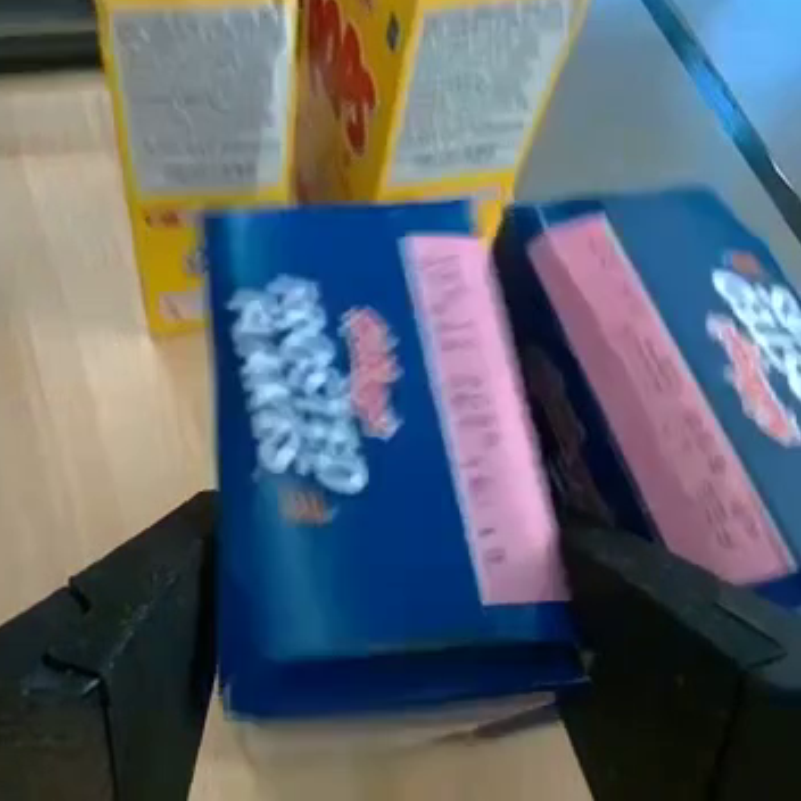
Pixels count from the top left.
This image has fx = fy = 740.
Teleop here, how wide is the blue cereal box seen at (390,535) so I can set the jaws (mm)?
38

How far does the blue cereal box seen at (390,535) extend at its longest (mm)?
67

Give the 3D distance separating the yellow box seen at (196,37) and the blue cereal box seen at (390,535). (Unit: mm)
110

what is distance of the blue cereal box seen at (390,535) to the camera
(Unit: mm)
83

